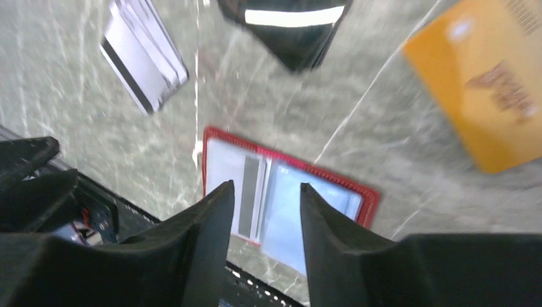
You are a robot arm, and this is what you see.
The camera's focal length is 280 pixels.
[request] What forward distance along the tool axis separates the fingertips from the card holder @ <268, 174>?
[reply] 2.1 inches
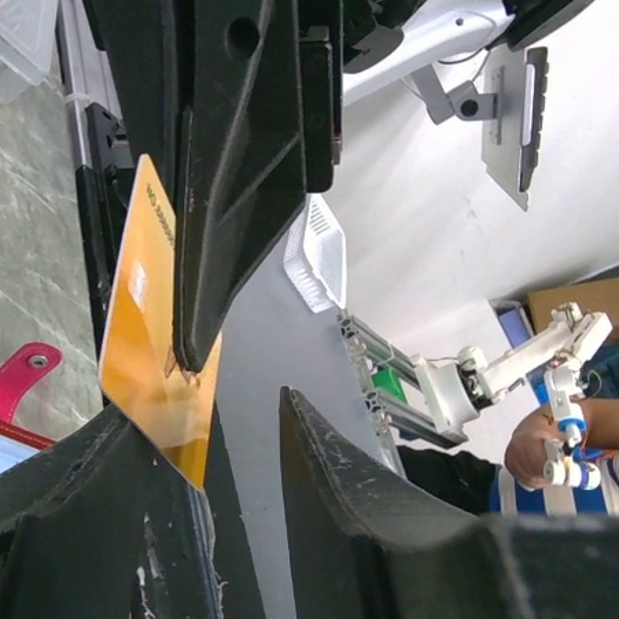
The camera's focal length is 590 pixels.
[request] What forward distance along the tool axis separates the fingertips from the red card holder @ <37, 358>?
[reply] 3.7 inches
